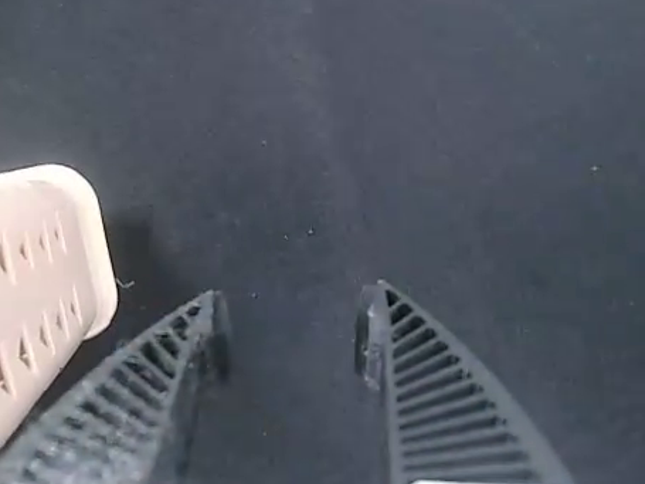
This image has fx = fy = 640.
<question>dist the spot at <139, 141> to the spot at <91, 354>?
[a] 6.1 cm
[b] 16.1 cm
[c] 9.9 cm
[d] 3.8 cm</question>
<answer>c</answer>
<question>camera to the spot at <448, 477> longer than camera to the spot at <372, 132>?
[a] Yes
[b] No</question>
<answer>b</answer>
<question>How far into the scene is the spot at <335, 172>, counting from the camera?
[a] 17.3 cm
[b] 28.8 cm
[c] 48.1 cm</question>
<answer>b</answer>
<question>Now find how far the spot at <295, 24> is from the spot at <270, 64>.
[a] 5.0 cm
[b] 2.5 cm
[c] 1.3 cm</question>
<answer>b</answer>
<question>how about the spot at <91, 354>, is it farther than 40 cm from the camera
[a] Yes
[b] No</question>
<answer>b</answer>
<question>Determine the distance from the spot at <372, 132> to the spot at <448, 477>.
[a] 22.2 cm
[b] 46.3 cm</question>
<answer>a</answer>
<question>Give the depth of the spot at <295, 24> relative to the camera.
[a] 122.2 cm
[b] 15.8 cm
[c] 61.7 cm
[d] 31.2 cm</question>
<answer>d</answer>
<question>Find the distance between the spot at <270, 64> and the camera.
[a] 21.8 cm
[b] 30.6 cm</question>
<answer>b</answer>
